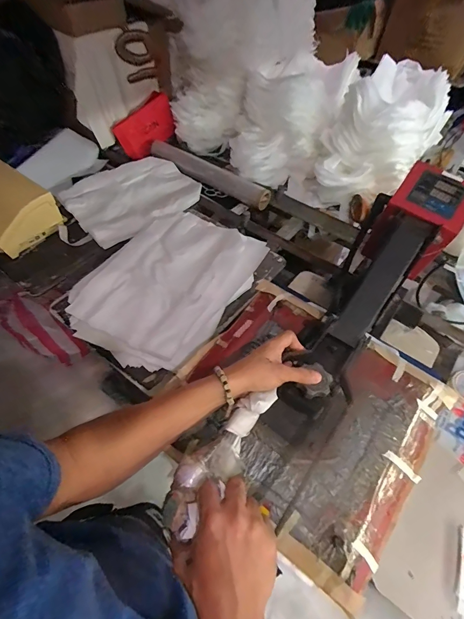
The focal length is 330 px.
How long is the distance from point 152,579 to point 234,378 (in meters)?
0.248

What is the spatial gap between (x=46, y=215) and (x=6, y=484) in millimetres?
876

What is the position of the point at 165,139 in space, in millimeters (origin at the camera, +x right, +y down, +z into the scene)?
(-257, -658, 1280)

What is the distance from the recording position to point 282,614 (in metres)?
1.063

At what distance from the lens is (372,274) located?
56.9 centimetres

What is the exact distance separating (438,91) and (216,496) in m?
1.304

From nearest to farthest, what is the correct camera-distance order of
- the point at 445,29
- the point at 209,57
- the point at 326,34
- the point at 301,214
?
the point at 209,57 < the point at 301,214 < the point at 326,34 < the point at 445,29

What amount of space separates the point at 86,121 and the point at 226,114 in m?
0.473

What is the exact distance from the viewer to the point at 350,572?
1.426 feet

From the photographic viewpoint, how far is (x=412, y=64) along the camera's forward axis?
1.139 m

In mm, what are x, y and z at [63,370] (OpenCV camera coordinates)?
(-780, 281, 1538)

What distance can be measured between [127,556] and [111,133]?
4.062 ft

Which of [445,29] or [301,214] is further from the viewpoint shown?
[445,29]

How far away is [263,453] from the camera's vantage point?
511mm

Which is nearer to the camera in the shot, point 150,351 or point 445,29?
point 150,351

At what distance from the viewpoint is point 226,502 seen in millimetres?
362

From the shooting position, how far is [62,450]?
15.97 inches

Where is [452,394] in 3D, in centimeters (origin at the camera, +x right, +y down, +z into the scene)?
(38.8, 14.9, 58.4)

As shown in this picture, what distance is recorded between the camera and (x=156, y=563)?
16.52 inches

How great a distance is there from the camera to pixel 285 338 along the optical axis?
508mm

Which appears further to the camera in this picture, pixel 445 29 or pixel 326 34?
pixel 445 29

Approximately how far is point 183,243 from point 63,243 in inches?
14.68

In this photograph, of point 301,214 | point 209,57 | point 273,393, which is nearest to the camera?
point 273,393
